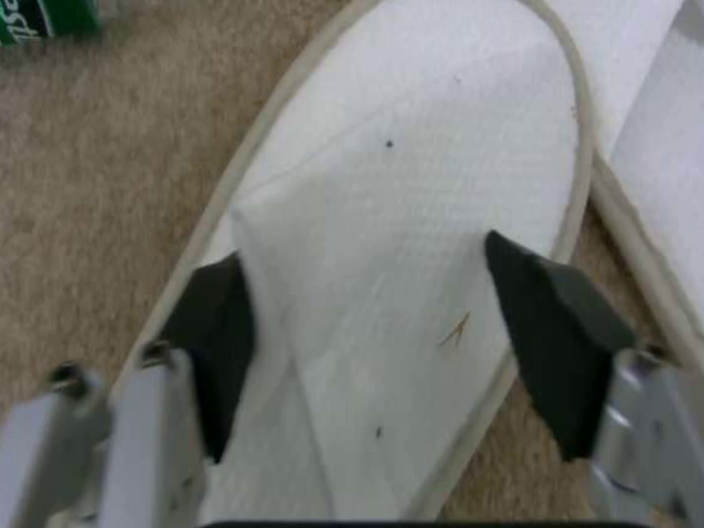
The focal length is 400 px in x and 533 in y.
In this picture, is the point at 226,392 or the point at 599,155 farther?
the point at 599,155

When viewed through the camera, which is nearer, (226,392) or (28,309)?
(226,392)

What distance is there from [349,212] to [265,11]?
0.081 meters

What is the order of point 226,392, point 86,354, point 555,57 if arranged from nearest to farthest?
point 226,392, point 86,354, point 555,57

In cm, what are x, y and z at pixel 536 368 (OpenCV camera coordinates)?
(4.8, 2.0, 10.0)

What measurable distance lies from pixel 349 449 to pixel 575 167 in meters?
0.113

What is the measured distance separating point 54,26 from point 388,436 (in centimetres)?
16.3

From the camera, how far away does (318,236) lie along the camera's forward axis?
12.4 centimetres

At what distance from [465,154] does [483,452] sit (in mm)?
78

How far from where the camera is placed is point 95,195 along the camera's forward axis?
0.460 ft

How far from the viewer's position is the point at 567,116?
0.148 m

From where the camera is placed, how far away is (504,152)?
0.470ft

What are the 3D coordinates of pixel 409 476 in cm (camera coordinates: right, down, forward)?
(1.8, 5.1, 12.3)

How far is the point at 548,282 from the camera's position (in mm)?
98

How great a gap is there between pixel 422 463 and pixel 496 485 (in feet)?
0.083

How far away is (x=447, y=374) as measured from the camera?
0.425 feet

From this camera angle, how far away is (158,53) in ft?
0.504

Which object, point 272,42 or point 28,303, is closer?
point 28,303

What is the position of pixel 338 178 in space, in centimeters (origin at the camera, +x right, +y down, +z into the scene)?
(-0.5, -2.2, 13.1)

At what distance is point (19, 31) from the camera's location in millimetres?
136

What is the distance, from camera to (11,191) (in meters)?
0.138

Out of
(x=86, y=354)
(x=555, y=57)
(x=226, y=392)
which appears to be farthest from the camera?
(x=555, y=57)

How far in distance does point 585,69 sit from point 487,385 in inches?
4.02
